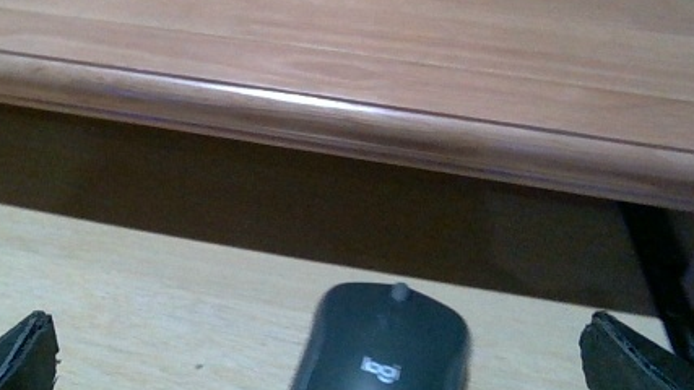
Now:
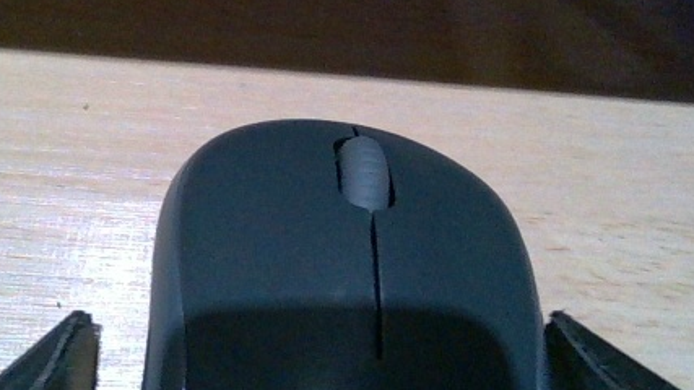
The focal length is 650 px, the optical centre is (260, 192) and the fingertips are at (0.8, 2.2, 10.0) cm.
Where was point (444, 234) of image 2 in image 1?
[426, 311]
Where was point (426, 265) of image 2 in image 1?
[417, 316]
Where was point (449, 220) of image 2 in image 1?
[429, 309]
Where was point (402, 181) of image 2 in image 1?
[408, 298]
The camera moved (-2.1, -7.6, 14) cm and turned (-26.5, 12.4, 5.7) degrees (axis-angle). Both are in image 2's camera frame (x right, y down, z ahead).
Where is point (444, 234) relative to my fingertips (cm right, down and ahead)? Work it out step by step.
In image 1: (426, 311)
Lens distortion: small
Without the rotation = (426, 311) rotated by (26.5, -12.4, -5.7) degrees = (278, -6)
Disparity in y = -6 − 234 = -240 px
Pixels from centre = -6 − 192 = -198 px
Depth = (focal length × move down − pixels from centre × move ahead) / disparity = (650 × (-7.6) − (-198) × 14) / (-240) = (-4940 − (-2772)) / (-240) = -2168 / (-240) = 9.0 cm
Right of the camera = (x − centre x) × depth / focal length = (444 − 260) × 9.0 / 650 = 2.5 cm
Down from the camera = (y − centre y) × depth / focal length = (234 − 192) × 9.0 / 650 = 0.6 cm
From the fingertips = (right, down, depth) − fingertips = (2.5, 0.6, 9.0) − (0.8, 2.2, 10.0) = (1.7, -1.6, -1.0) cm
Is that point where the fingertips would close? no
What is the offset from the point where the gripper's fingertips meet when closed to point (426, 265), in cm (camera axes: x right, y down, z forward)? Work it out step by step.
In image 1: (417, 316)
Lens distortion: small
Without the rotation = (417, 316) rotated by (26.5, -12.4, -5.7) degrees = (269, 0)
Disparity in y = 0 − 265 = -265 px
Pixels from centre = 0 − 192 = -192 px
Depth = (focal length × move down − pixels from centre × move ahead) / disparity = (650 × (-7.6) − (-192) × 14) / (-265) = (-4940 − (-2688)) / (-265) = -2252 / (-265) = 8.5 cm
Right of the camera = (x − centre x) × depth / focal length = (426 − 260) × 8.5 / 650 = 2.2 cm
Down from the camera = (y − centre y) × depth / focal length = (265 − 192) × 8.5 / 650 = 1.0 cm
From the fingertips = (right, down, depth) − fingertips = (2.2, 1.0, 8.5) − (0.8, 2.2, 10.0) = (1.4, -1.2, -1.5) cm
Is that point where the fingertips would close? no
